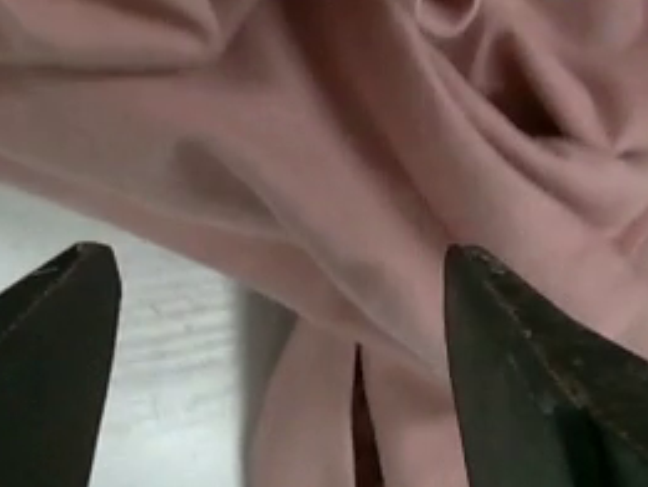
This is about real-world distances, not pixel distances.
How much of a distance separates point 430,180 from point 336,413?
0.249 feet

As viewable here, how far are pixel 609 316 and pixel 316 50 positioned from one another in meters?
0.08

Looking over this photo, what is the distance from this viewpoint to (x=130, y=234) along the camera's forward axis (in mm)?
228

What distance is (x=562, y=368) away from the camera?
0.311 feet

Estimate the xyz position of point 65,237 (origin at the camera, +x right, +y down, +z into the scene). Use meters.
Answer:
(-0.059, -0.002, 0.220)

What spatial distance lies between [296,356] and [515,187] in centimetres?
8.0

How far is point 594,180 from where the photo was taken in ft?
0.68

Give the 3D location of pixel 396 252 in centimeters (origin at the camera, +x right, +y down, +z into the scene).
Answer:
(1.4, 0.1, 19.4)

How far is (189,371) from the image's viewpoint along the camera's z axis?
24.3 cm

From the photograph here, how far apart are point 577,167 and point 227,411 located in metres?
0.11

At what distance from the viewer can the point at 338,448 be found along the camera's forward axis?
246mm

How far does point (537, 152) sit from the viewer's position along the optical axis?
0.20 meters

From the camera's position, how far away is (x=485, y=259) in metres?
0.14

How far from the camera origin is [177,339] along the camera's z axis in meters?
0.24

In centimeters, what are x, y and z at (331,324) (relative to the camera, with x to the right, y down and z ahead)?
(0.2, 1.8, 22.9)

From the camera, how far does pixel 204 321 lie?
0.24 m
